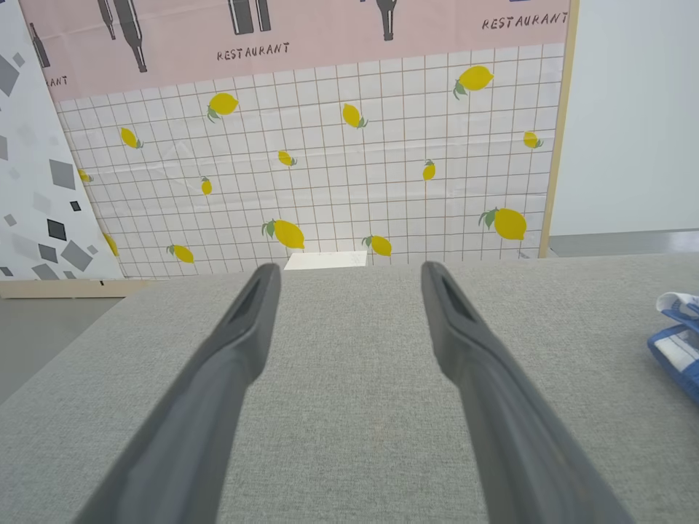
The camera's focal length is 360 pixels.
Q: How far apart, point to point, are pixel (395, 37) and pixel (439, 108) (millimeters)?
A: 184
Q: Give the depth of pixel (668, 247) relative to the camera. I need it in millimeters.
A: 1135
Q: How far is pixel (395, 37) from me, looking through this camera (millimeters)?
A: 768
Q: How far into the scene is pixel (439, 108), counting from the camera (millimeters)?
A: 832
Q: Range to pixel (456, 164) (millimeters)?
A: 890
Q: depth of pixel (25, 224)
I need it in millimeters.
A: 1077
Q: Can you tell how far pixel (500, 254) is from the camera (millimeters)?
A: 995
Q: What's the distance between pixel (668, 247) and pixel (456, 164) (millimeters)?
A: 804
